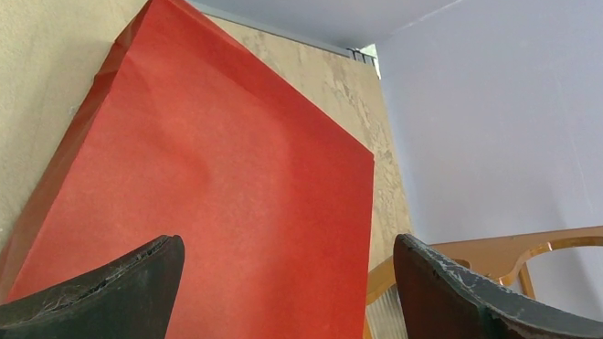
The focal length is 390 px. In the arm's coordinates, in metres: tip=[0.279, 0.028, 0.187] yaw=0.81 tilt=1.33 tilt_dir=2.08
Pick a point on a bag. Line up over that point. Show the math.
Bag: at (202, 156)
Going straight down, the gripper lands at: (162, 261)
Gap right in the picture ≈ 0.017 m
Gap up in the picture ≈ 0.065 m
Picture right, in the arm's axes = (cos(yaw), sin(yaw)) = (cos(0.81), sin(0.81)) = (0.689, 0.724)
Picture up, in the arm's axes = (-sin(yaw), cos(yaw)) = (-0.724, 0.689)
Move = gap right · picture right + gap up · picture up = 0.017 · (0.689, 0.724) + 0.065 · (-0.724, 0.689) = (-0.035, 0.057) m
Target = tip + move = (0.279, 0.028) + (-0.035, 0.057) = (0.244, 0.085) m
Length of the move = √((-0.035)² + 0.057²) = 0.067 m
Lined up to begin with (within 0.02 m)? 0.067 ≥ 0.02, so no
